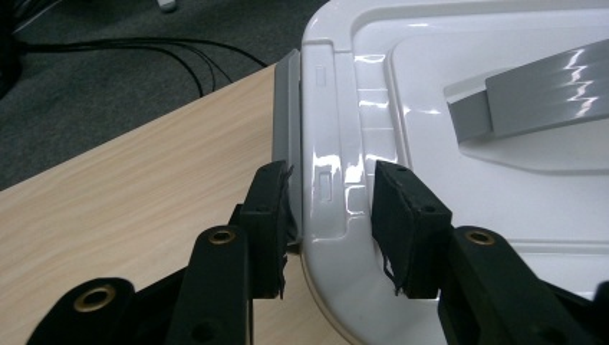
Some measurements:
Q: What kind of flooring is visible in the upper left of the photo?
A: Dark grey carpet
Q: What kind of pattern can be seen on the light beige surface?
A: Wood grain
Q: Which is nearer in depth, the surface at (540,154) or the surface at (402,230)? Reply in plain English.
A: Should be the surface at (402,230).
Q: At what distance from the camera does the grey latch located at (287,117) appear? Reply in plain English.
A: Depth: 0.128m.
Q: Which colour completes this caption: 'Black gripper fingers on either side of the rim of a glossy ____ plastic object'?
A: White
